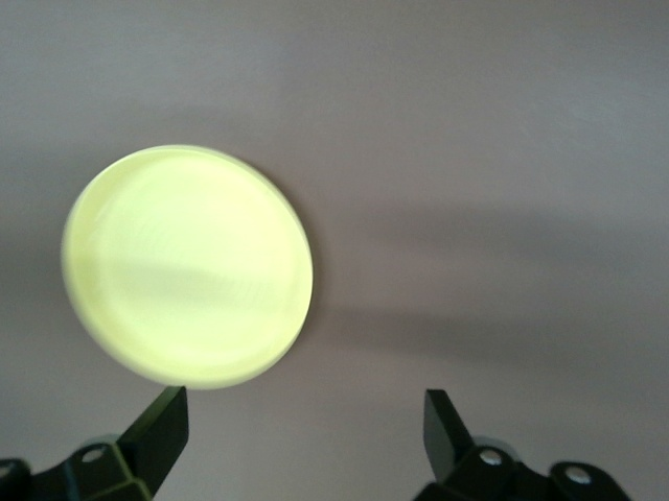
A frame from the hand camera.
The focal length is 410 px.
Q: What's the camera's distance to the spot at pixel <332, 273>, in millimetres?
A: 304 millimetres
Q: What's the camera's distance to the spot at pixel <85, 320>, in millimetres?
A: 312 millimetres
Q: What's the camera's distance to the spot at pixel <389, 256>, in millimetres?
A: 299 millimetres
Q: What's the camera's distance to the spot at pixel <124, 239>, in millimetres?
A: 301 millimetres
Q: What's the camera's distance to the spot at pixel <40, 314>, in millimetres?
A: 322 millimetres
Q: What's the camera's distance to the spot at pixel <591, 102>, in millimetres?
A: 265 millimetres
